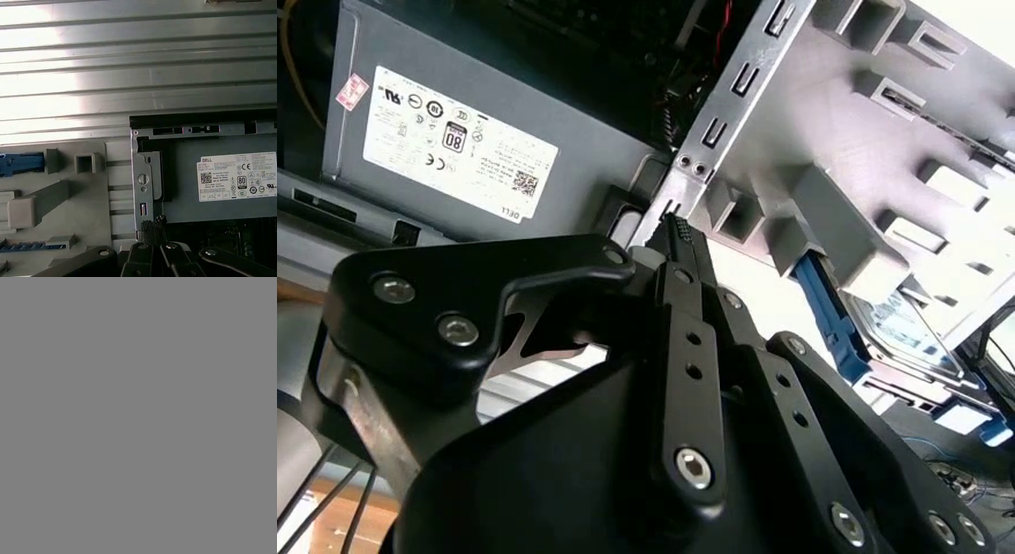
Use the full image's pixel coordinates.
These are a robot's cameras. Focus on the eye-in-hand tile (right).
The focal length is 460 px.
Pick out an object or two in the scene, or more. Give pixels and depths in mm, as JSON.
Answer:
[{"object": "disk", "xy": [906, 329], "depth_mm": 307}]

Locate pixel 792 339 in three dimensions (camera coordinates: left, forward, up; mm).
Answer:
(-38, 118, -17)

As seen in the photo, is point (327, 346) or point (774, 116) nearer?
point (327, 346)

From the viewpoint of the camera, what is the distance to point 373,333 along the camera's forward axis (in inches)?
2.68

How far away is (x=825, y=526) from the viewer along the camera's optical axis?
0.062 m

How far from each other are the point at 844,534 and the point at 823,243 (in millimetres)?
249

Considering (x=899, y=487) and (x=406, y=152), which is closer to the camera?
(x=899, y=487)

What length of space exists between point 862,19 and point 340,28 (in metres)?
0.283

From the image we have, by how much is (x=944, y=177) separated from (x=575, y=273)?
34.6 centimetres

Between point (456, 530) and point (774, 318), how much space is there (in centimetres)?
41.0

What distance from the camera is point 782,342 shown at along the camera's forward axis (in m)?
0.113

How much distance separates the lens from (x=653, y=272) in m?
0.126

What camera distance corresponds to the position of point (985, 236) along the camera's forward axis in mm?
384

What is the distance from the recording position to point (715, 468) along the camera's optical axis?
65mm

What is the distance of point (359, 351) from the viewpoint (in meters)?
0.071

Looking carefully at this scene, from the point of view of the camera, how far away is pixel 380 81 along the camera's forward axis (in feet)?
0.598

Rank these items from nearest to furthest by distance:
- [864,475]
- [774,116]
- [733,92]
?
[864,475] < [733,92] < [774,116]

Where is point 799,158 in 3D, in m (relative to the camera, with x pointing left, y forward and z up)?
(-0.119, 0.347, 0.088)
